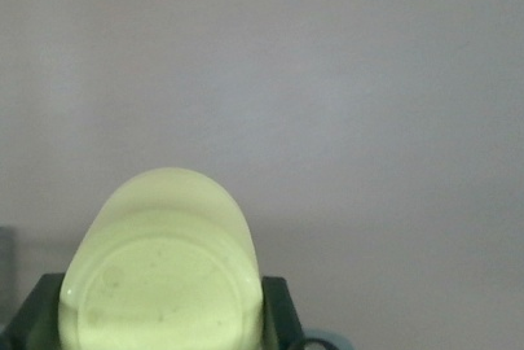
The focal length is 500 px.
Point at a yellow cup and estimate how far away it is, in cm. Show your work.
Pixel: (161, 303)
Edge pixels: (61, 296), (260, 296)
Size in pixels = 260 - 61 = 199 px
Real size ~ 5.4 cm
Distance from the camera = focal length * real size / size in pixels = 500 * 5.4 / 199 = 13.6 cm
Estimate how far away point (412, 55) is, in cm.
42.0
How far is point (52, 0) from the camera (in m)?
0.442
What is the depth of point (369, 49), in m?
0.423
